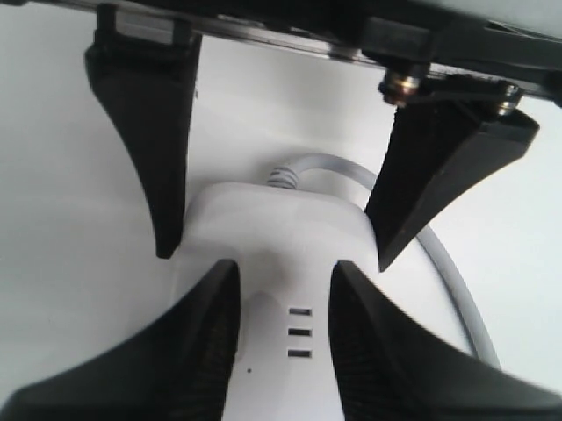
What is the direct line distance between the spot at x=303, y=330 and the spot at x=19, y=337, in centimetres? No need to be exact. 9 cm
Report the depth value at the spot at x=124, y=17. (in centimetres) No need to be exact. 10 cm
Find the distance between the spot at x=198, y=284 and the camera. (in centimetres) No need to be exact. 10 cm
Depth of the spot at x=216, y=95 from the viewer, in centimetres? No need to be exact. 20 cm
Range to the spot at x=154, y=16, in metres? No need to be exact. 0.11 m
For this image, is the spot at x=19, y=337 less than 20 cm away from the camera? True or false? true
